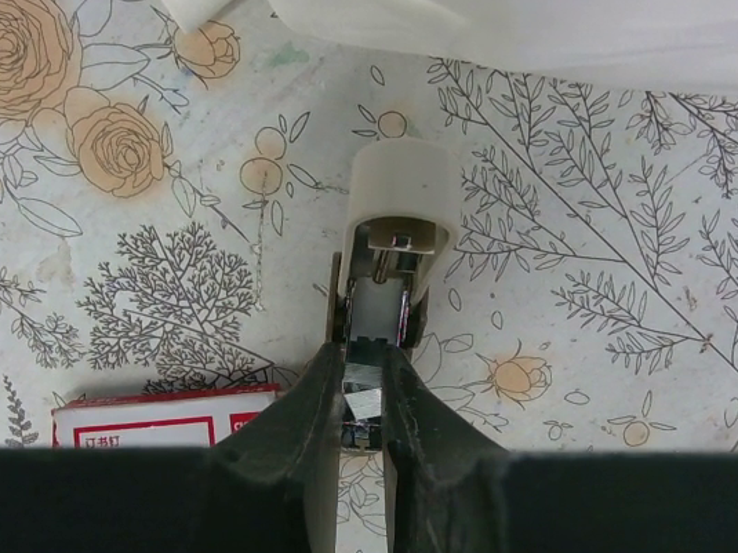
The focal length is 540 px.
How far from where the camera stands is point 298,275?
0.169 m

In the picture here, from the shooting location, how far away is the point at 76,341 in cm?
17.0

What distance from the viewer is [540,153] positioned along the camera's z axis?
16.5 centimetres

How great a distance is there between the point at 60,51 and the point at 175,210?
54mm

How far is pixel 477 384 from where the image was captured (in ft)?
0.582

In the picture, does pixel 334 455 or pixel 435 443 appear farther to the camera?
pixel 334 455

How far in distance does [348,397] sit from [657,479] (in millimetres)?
124

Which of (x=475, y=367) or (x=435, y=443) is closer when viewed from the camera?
(x=435, y=443)

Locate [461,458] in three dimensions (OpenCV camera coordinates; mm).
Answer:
(13, 25, 74)

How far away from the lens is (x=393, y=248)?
0.348 feet

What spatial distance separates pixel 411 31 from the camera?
130mm

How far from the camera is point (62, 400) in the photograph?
17.4cm

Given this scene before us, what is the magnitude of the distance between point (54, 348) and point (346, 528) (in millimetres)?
115

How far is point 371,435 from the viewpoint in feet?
0.512

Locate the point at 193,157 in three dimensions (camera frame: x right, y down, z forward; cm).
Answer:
(-5.2, -3.5, 16.1)

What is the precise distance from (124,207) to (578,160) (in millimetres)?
139

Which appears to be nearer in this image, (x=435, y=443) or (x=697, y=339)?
(x=435, y=443)

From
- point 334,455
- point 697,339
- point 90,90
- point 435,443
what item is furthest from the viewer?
point 697,339

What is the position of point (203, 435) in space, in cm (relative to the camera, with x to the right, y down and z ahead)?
(-5.0, 4.8, 16.1)

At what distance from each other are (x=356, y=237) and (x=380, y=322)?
0.042m

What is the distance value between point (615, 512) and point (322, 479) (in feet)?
0.187

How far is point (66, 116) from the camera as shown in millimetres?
158

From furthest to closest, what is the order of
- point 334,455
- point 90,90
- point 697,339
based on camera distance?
point 697,339 > point 90,90 > point 334,455
